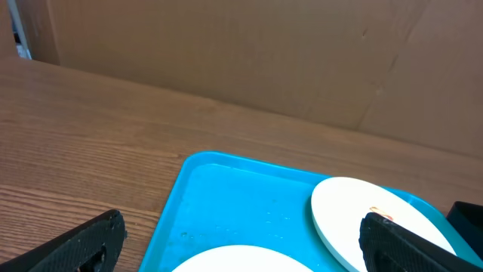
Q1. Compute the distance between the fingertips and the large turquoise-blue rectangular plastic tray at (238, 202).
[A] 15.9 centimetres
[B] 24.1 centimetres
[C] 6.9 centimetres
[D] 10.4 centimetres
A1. [B] 24.1 centimetres

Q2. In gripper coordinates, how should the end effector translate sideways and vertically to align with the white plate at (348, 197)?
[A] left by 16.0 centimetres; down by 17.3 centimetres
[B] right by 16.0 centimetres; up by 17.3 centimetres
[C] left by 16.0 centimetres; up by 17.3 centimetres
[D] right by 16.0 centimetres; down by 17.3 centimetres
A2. [D] right by 16.0 centimetres; down by 17.3 centimetres

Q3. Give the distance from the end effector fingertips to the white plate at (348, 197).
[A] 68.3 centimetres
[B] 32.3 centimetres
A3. [B] 32.3 centimetres

